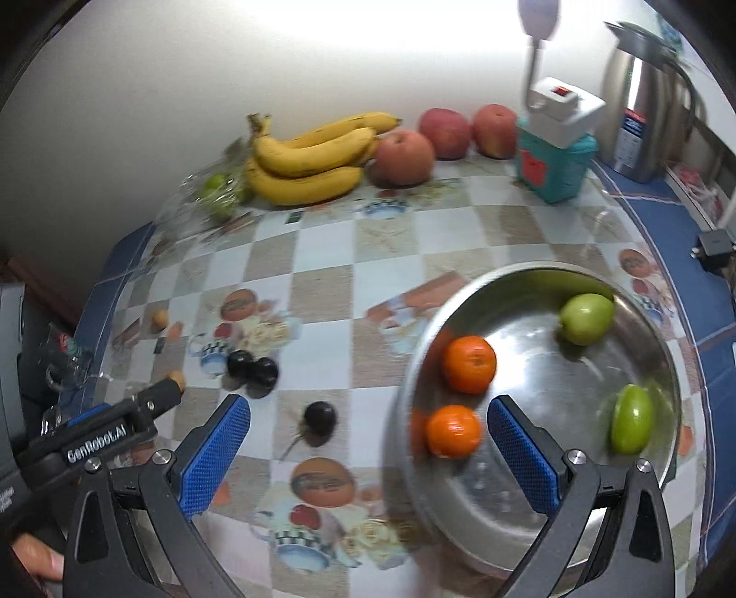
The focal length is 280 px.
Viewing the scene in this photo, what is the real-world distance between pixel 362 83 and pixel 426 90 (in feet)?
0.31

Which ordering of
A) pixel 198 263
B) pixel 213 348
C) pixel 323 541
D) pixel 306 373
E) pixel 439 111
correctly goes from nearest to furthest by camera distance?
pixel 323 541 < pixel 306 373 < pixel 213 348 < pixel 439 111 < pixel 198 263

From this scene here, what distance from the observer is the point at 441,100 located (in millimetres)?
321

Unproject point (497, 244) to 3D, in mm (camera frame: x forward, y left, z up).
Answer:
(248, -128, 70)

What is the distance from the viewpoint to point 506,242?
248 mm

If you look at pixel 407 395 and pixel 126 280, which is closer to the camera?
pixel 407 395

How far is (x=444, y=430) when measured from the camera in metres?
0.16

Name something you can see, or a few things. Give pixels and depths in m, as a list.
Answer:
- steel bowl (494, 502): 0.151 m

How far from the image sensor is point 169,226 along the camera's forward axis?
380mm

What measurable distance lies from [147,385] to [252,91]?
1.487 ft

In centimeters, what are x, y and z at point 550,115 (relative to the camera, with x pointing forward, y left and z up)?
(16.5, -16.7, 18.2)

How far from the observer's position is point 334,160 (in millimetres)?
302

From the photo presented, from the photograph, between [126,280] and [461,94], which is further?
[126,280]

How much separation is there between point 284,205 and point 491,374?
0.34m

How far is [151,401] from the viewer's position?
0.389 feet

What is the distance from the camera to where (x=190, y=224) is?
390mm

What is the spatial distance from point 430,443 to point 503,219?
233mm

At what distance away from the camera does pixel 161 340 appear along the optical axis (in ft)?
0.98
